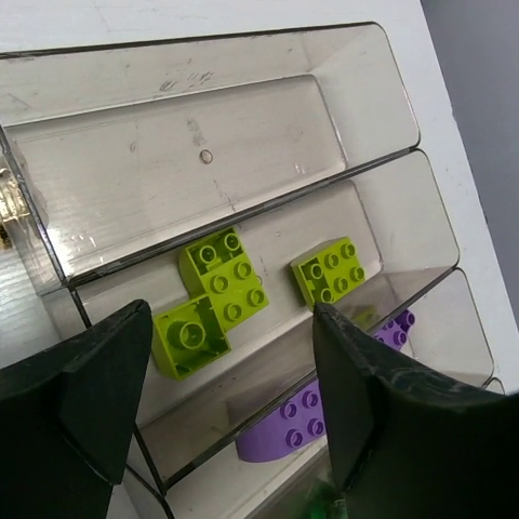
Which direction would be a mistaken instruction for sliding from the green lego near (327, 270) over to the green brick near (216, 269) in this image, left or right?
Right.
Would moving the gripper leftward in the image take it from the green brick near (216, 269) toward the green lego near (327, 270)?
No.
